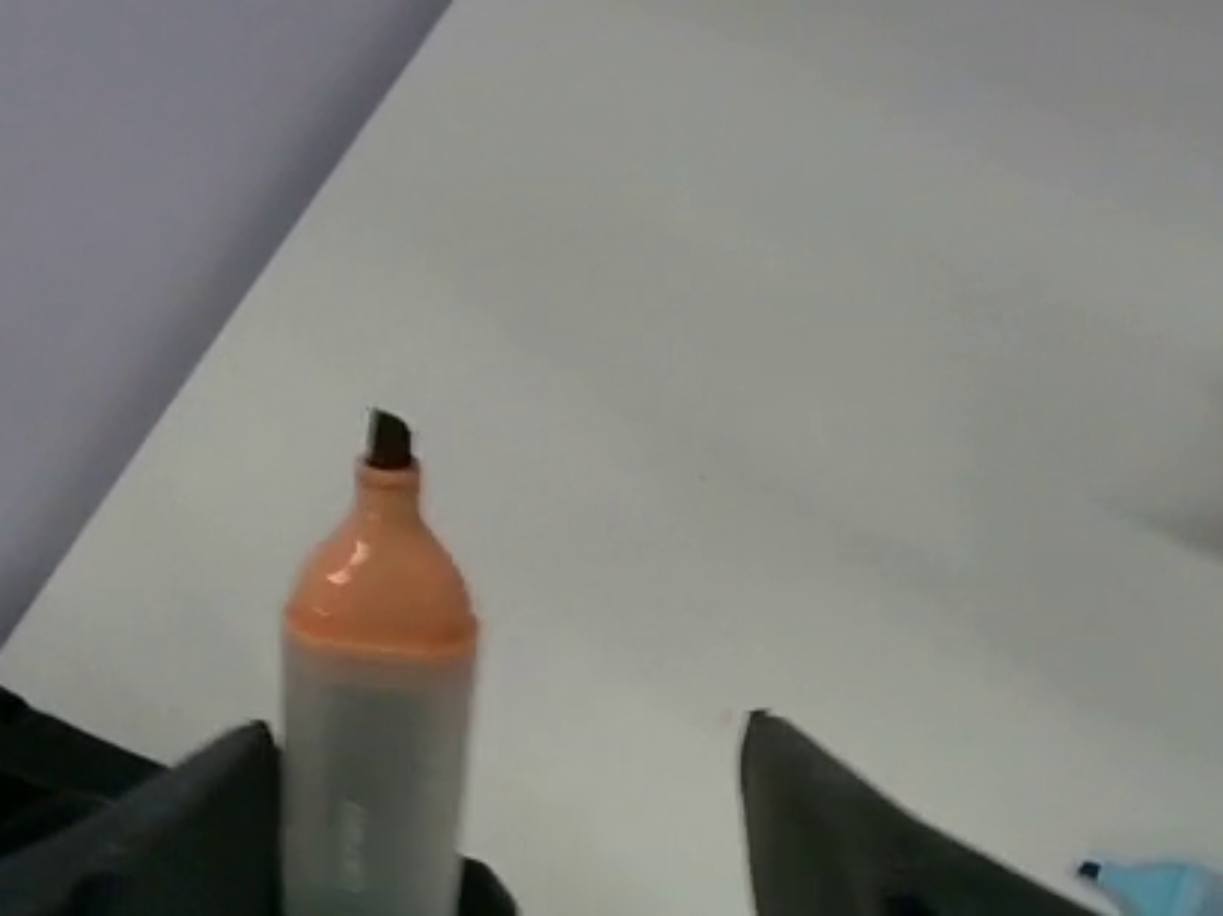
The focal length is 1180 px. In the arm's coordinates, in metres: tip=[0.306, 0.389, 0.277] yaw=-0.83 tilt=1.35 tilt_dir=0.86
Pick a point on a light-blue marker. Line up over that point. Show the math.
Light-blue marker: at (1197, 908)
Spot straight below the gripper: (512, 749)
Gap right in the picture ≈ 0.073 m
Gap up in the picture ≈ 0.010 m, ignoring height (the point only appears below the landing spot because of the viewpoint)
Picture right, in the arm's axes = (cos(yaw), sin(yaw)) = (cos(-0.83), sin(-0.83)) = (0.675, -0.738)
Picture up, in the arm's axes = (-sin(yaw), cos(yaw)) = (0.738, 0.675)
Move = gap right × picture right + gap up × picture up = 0.073 × (0.675, -0.738) + 0.010 × (0.738, 0.675) = (0.057, -0.047) m
Target = tip + move = (0.306, 0.389) + (0.057, -0.047) = (0.363, 0.342) m
Distance to move = √(0.057² + (-0.047)²) = 0.074 m
Already lined up (within 0.02 m)? 0.074 ≥ 0.02, so no
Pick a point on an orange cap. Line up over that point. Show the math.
Orange cap: at (379, 590)
Spot straight below the gripper: (512, 749)
Gap right in the picture ≈ -0.001 m
Gap up in the picture ≈ 0.011 m
Picture right, in the arm's axes = (cos(yaw), sin(yaw)) = (cos(-0.83), sin(-0.83)) = (0.675, -0.738)
Picture up, in the arm's axes = (-sin(yaw), cos(yaw)) = (0.738, 0.675)
Move = gap right × picture right + gap up × picture up = -0.001 × (0.675, -0.738) + 0.011 × (0.738, 0.675) = (0.007, 0.008) m
Target = tip + move = (0.306, 0.389) + (0.007, 0.008) = (0.313, 0.397) m
Distance to move = √(0.007² + 0.008²) = 0.011 m
Already lined up (within 0.02 m)? 0.011 < 0.02, so yes
